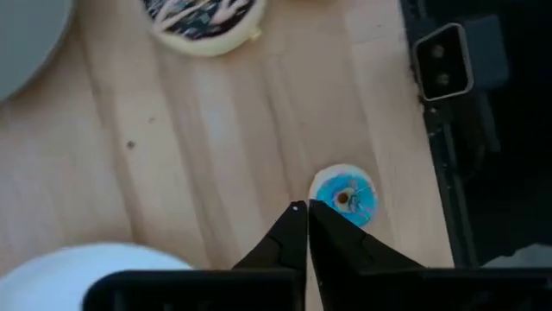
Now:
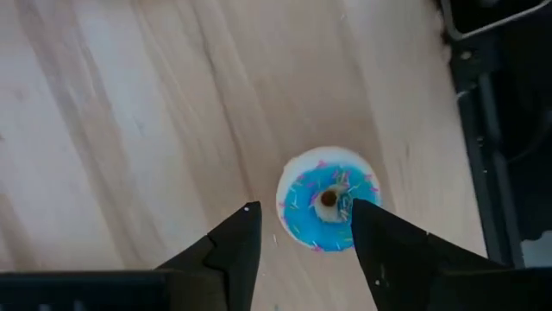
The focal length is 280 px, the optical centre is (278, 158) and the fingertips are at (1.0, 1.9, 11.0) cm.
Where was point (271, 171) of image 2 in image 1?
[304, 179]
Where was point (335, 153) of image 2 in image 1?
[347, 168]
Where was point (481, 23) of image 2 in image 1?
[440, 94]
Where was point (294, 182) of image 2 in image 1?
[322, 185]
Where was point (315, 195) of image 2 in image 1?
[335, 195]
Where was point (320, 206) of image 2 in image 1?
[337, 202]
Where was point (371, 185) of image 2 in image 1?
[371, 189]
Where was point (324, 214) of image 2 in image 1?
[340, 207]
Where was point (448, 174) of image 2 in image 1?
[422, 186]
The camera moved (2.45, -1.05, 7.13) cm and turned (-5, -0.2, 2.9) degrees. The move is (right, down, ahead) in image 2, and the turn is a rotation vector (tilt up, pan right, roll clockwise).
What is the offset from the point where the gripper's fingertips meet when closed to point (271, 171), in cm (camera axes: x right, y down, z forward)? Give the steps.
In image 1: (304, 179)
Lens distortion: small
With the camera's turn undone = (304, 179) rotated by (5, 0.2, -2.9) degrees = (305, 153)
Parallax in x = 305 − 271 = 34 px
Pixels from centre = 305 − 278 = 27 px
Depth = (focal length × move right − pixels from centre × move ahead) ÷ parallax = (280 × 2.45 − 27 × 7.13) ÷ 34 = (686 − 192.51) ÷ 34 = 493.49 ÷ 34 = 14.5 cm
Right of the camera = (x − centre x) × depth ÷ focal length = (271 − 278) × 14.5 ÷ 280 = -0.4 cm
Down from the camera = (y − centre y) × depth ÷ focal length = (171 − 158) × 14.5 ÷ 280 = 0.7 cm
From the fingertips = (right, down, depth) − fingertips = (-0.4, 0.7, 14.5) − (1.0, 1.9, 11.0) = (-1.4, -1.2, 3.5) cm
Is that point where the fingertips would close? no
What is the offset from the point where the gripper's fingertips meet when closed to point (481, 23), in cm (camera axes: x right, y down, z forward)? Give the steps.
In image 1: (440, 94)
Lens distortion: small
With the camera's turn undone = (440, 94) rotated by (5, 0.2, -2.9) degrees = (441, 59)
Parallax in x = 441 − 481 = -40 px
Pixels from centre = 441 − 278 = 163 px
Depth = (focal length × move right − pixels from centre × move ahead) ÷ parallax = (280 × 2.45 − 163 × 7.13) ÷ (-40) = (686 − 1162.19) ÷ (-40) = -476.19 ÷ (-40) = 11.9 cm
Right of the camera = (x − centre x) × depth ÷ focal length = (481 − 278) × 11.9 ÷ 280 = 8.6 cm
Down from the camera = (y − centre y) × depth ÷ focal length = (23 − 158) × 11.9 ÷ 280 = -5.7 cm
From the fingertips = (right, down, depth) − fingertips = (8.6, -5.7, 11.9) − (1.0, 1.9, 11.0) = (7.6, -7.6, 0.9) cm
Is that point where the fingertips would close? no
